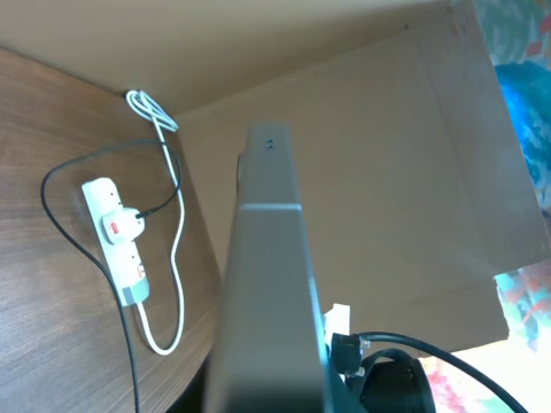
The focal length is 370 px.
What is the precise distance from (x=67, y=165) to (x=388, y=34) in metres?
0.724

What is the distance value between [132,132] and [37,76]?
0.755 ft

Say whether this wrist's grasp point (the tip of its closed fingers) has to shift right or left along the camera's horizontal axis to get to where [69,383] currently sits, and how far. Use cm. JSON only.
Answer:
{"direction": "left", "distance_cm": 24.2}

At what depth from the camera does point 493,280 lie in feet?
2.830

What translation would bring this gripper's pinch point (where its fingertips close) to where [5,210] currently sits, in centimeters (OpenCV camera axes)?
(-30.8, -2.9, 32.3)

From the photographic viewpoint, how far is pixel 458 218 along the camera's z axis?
0.861 meters

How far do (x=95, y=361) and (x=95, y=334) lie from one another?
0.117ft

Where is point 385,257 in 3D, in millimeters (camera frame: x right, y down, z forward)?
(261, 122, 893)

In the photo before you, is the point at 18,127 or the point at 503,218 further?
the point at 503,218

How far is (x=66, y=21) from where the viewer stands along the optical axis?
481mm

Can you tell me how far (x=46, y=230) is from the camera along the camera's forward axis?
468 millimetres

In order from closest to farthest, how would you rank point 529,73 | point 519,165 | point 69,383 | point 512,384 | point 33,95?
point 69,383, point 33,95, point 519,165, point 529,73, point 512,384

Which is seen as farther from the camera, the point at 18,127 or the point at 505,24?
the point at 505,24

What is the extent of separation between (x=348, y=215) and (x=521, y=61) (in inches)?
72.47

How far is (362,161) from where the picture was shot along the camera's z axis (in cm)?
88.4

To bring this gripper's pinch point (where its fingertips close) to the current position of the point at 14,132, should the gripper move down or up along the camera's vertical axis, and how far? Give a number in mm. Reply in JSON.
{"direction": "up", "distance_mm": 128}

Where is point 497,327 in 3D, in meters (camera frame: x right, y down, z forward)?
(0.519, 0.283, 0.874)

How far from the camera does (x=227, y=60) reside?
0.744 m

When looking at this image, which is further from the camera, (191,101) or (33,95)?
(191,101)

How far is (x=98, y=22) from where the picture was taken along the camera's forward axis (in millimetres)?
505

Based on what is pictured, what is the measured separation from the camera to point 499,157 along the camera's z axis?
83.4cm

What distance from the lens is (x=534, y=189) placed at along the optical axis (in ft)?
2.715

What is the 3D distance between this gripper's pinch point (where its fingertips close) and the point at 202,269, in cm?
81.4

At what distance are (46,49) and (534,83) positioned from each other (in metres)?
2.365

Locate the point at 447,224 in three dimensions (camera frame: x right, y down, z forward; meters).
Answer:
(0.396, 0.041, 0.866)

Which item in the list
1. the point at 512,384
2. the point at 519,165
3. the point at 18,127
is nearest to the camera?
the point at 18,127

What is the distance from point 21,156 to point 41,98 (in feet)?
0.375
